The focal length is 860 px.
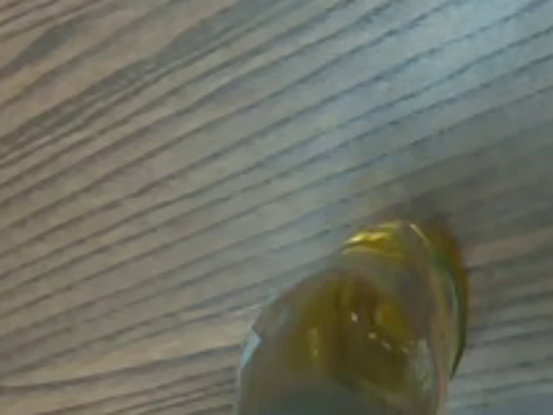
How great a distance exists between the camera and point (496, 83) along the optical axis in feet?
0.919

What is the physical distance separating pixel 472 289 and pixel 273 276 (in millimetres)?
70

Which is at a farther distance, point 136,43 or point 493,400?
point 136,43

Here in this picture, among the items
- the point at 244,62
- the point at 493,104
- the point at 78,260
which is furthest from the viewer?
the point at 78,260

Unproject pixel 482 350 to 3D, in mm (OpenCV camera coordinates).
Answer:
(71, 49, 289)

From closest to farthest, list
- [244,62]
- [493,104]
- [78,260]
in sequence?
1. [493,104]
2. [244,62]
3. [78,260]

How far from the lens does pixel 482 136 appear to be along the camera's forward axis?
283mm

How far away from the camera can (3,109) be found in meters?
0.326

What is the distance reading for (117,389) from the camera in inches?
12.82

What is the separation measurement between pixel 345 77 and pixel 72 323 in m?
0.138

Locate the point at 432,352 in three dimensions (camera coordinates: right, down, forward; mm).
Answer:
(35, 33, 190)

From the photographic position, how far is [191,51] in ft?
1.002

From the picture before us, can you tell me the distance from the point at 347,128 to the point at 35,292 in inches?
5.32

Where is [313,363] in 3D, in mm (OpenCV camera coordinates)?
(7, 28, 153)

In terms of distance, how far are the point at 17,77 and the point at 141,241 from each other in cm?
7.6

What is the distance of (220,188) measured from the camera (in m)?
0.308

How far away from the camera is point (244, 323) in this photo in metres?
0.310

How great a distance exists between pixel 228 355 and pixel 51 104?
4.44 inches

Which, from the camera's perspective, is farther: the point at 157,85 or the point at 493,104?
the point at 157,85

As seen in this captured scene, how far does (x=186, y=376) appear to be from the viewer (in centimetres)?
31.8

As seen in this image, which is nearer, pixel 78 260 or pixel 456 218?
pixel 456 218

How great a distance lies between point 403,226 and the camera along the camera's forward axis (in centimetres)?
28.5

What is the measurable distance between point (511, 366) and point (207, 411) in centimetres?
11.2
